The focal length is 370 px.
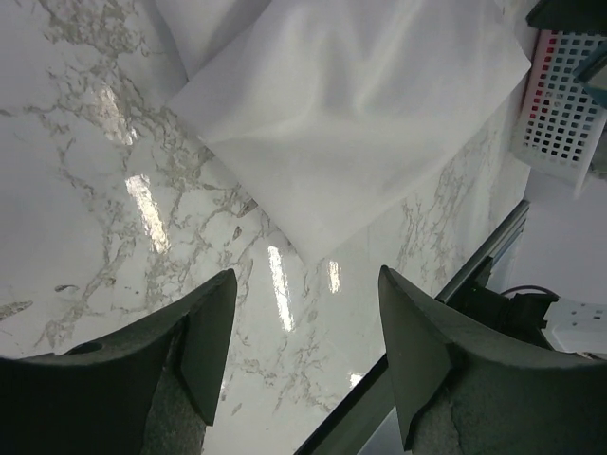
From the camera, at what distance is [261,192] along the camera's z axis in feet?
0.65

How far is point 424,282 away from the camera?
492 millimetres

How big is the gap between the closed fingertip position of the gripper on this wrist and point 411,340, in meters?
0.06

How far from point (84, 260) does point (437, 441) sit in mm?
156

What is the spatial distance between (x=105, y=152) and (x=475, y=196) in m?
0.49

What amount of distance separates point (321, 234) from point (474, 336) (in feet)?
0.49

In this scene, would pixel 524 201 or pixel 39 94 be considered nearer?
pixel 39 94

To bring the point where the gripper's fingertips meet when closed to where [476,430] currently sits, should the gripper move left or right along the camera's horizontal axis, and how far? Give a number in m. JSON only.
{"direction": "right", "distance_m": 0.031}

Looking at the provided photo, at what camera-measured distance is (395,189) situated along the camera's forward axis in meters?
0.24

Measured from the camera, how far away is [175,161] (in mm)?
180

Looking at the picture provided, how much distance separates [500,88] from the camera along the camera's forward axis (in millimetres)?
234

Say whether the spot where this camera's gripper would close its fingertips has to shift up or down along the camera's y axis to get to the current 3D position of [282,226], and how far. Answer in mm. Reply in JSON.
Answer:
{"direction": "up", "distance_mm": 20}

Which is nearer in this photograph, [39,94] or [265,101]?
[39,94]

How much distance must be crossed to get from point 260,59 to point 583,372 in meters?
0.15

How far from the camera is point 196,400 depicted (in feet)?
0.32

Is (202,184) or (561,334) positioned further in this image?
(561,334)

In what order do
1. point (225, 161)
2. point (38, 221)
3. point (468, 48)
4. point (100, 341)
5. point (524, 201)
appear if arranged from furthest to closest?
point (524, 201) → point (468, 48) → point (225, 161) → point (38, 221) → point (100, 341)

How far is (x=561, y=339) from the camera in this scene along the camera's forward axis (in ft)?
1.67

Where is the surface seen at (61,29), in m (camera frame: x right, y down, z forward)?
(-0.088, -0.071, 0.131)

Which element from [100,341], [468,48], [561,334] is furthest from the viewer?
[561,334]

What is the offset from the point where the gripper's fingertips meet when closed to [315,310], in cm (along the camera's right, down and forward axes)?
(0.7, 5.1, 16.9)

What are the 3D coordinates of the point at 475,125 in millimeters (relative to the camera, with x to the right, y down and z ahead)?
(106, -66, 235)

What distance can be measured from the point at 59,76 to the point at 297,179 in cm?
11.3

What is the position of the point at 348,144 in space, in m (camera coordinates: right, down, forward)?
(0.022, -0.048, 0.210)

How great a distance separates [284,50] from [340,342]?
11.38 inches

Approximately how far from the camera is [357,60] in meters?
0.18

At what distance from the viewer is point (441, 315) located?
0.09 m
